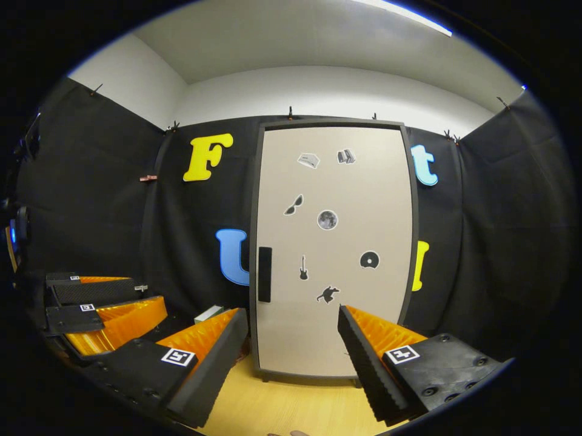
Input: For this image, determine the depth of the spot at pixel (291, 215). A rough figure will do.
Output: Somewhere near 0.44 meters.
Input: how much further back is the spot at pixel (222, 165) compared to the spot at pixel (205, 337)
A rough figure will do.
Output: Around 0.86 meters deeper.
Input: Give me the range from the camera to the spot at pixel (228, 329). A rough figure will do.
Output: Close to 0.10 meters.
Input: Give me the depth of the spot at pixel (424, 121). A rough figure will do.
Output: 1.08 meters.
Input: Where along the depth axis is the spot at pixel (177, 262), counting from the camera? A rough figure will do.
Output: About 0.88 meters from the camera.
